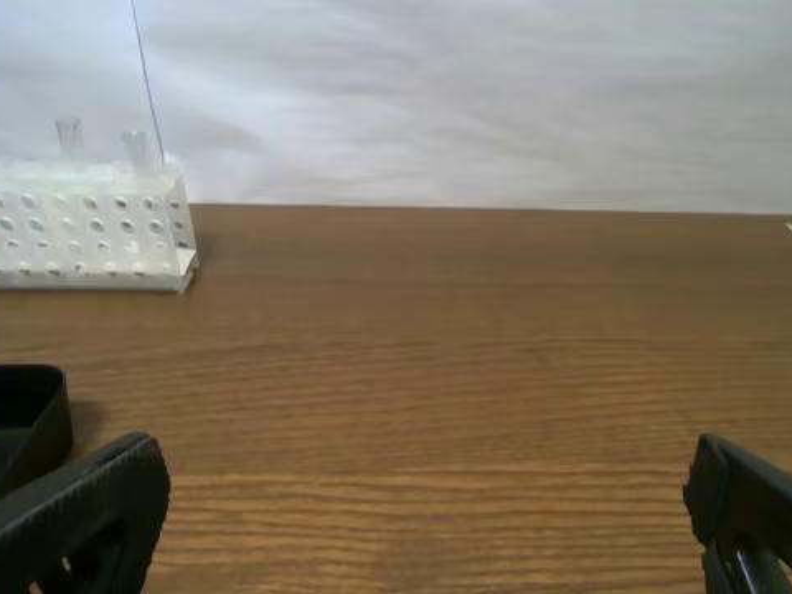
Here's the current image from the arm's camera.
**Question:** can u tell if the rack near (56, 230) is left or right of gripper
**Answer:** Left.

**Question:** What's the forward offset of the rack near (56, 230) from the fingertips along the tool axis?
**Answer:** 0.29m.

